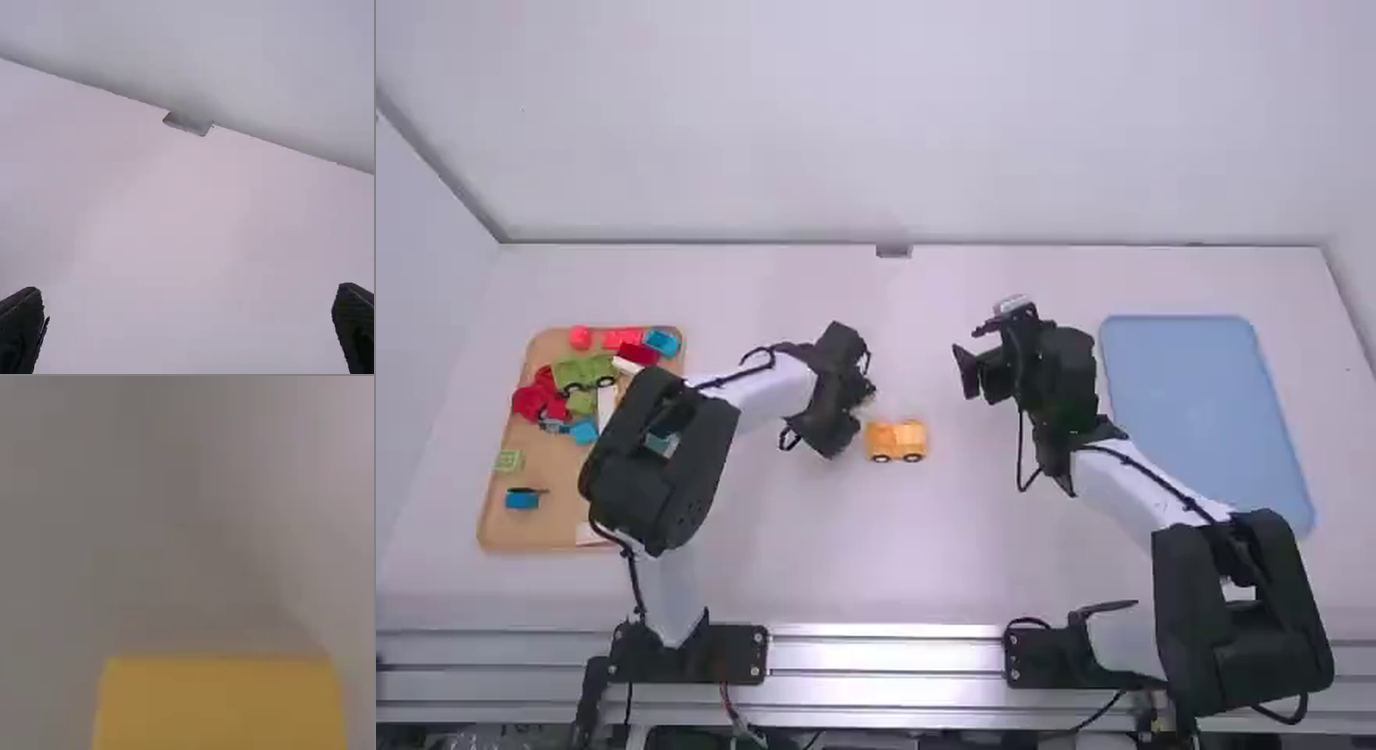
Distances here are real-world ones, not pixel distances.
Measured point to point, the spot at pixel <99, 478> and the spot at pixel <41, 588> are 1.7 centimeters apart.
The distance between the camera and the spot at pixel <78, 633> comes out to 9.1 centimeters.
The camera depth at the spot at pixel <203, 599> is 8.8 centimeters.
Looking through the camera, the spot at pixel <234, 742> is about 7.9 centimeters away.
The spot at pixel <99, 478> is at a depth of 8.4 centimeters.
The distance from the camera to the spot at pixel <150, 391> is 8.0 centimeters.
